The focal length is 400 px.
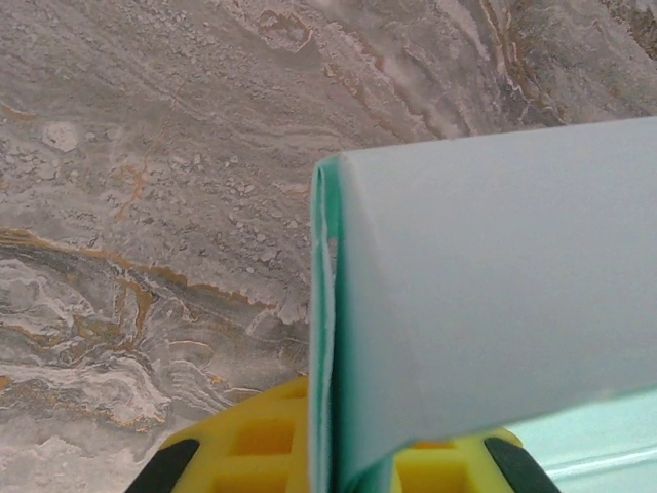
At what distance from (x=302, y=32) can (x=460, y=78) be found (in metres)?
0.082

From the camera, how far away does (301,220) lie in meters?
0.167

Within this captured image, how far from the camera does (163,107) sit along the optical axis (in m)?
0.149

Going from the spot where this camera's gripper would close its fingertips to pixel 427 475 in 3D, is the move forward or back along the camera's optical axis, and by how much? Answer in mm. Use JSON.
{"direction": "back", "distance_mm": 35}

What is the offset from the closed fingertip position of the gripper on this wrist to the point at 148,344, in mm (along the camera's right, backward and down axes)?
(-68, -52, 0)

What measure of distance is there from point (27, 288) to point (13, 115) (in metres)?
0.057

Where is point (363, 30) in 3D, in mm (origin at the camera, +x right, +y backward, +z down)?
(14, -180, -97)

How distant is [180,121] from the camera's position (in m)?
0.151

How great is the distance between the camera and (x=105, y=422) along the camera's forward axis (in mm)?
140

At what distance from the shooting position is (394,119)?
0.604 ft

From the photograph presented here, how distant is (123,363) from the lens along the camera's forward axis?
0.142 metres

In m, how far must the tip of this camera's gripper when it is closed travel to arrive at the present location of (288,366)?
0.075

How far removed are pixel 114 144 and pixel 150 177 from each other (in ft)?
0.053

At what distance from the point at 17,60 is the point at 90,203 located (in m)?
0.052

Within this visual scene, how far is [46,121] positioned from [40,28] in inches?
1.25

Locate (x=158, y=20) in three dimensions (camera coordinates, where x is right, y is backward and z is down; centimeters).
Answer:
(-6.5, -14.9, -8.5)

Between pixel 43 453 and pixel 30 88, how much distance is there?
0.122 m

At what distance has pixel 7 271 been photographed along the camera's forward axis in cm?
13.1

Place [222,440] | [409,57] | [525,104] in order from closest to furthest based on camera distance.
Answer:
[222,440]
[409,57]
[525,104]

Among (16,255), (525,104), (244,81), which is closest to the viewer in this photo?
(16,255)

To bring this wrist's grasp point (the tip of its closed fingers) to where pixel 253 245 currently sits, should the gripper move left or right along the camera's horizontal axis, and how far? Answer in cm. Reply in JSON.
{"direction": "left", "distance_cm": 3.3}

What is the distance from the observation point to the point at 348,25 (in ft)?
0.581

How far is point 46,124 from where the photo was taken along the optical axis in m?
0.135

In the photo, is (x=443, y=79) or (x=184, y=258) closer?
(x=184, y=258)

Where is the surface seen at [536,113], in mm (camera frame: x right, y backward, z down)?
(110, -216, -72)

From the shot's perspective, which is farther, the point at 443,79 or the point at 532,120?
the point at 532,120

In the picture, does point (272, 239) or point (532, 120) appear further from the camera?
point (532, 120)
